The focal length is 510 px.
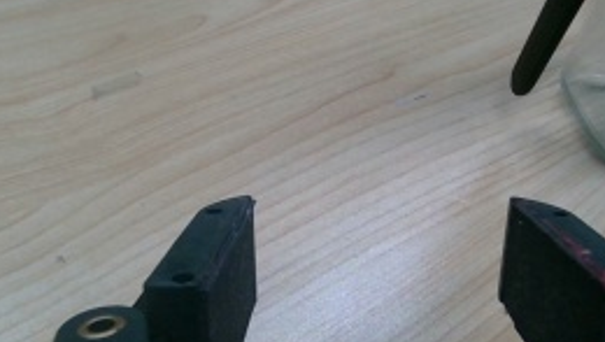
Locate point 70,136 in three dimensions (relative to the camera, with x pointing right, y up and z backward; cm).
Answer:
(-8.7, 1.3, -19.8)

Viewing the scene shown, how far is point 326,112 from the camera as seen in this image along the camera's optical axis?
21.3 centimetres

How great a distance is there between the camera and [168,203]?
17.3 centimetres

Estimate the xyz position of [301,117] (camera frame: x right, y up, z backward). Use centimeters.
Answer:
(0.0, 2.2, -21.0)

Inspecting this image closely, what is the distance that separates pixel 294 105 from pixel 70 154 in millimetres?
88

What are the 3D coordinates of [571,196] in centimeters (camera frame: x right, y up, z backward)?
(9.9, -0.9, -18.1)

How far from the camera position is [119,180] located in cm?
18.1

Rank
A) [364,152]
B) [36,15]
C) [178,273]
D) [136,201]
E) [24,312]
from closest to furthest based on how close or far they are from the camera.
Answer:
[178,273]
[24,312]
[136,201]
[364,152]
[36,15]

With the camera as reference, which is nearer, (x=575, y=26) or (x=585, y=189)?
(x=585, y=189)

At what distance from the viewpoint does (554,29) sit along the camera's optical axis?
0.177 metres

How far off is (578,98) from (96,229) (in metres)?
0.201

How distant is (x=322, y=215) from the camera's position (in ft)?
0.560

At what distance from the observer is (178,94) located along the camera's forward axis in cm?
22.0

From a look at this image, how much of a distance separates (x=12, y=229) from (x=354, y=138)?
12.3 centimetres

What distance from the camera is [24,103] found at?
212mm

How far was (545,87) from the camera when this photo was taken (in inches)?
9.20

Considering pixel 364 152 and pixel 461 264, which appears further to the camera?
pixel 364 152

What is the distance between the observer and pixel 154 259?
6.14 inches

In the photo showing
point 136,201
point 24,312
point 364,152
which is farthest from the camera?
point 364,152

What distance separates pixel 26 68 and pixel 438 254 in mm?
193

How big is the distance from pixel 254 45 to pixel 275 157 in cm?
8.2

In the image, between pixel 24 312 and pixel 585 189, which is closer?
pixel 24 312

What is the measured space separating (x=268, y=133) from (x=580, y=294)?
5.72 inches
